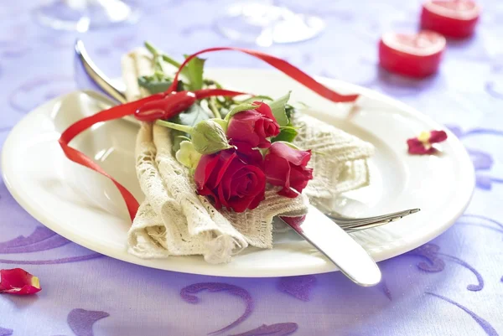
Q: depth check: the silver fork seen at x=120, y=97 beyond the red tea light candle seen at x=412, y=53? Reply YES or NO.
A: NO
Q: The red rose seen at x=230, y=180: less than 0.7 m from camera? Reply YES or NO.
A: YES
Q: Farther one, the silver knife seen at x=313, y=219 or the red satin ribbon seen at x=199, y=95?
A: The farther one is the red satin ribbon.
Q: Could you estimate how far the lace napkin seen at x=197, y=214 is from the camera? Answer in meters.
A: About 0.445 m.
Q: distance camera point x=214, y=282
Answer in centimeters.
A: It's roughly 45.7 cm from the lens.
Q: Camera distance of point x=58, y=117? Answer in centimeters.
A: About 56.4 cm from the camera.
